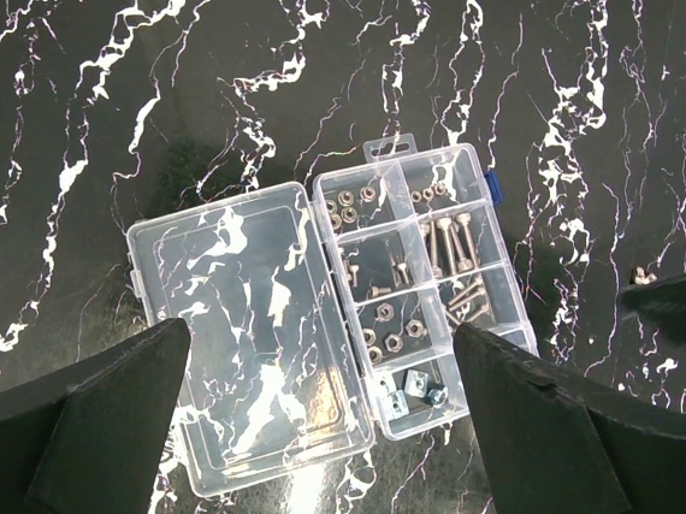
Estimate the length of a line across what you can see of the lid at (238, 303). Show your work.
Real size ≈ 21.2 cm
Endpoints: (210, 203), (287, 471)
Apparent size = √((287 − 210)² + (471 − 203)²) = 279 px
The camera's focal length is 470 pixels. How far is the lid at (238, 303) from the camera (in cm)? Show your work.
Distance from the camera = focal length × real size ÷ apparent size = 470 × 21.2 ÷ 279 = 35.7 cm
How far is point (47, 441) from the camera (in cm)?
7.4
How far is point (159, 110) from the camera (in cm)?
36.5
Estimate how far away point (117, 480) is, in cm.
10.0
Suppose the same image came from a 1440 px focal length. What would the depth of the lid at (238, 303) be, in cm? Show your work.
Distance from the camera = focal length × real size ÷ apparent size = 1440 × 21.2 ÷ 279 = 109.4 cm
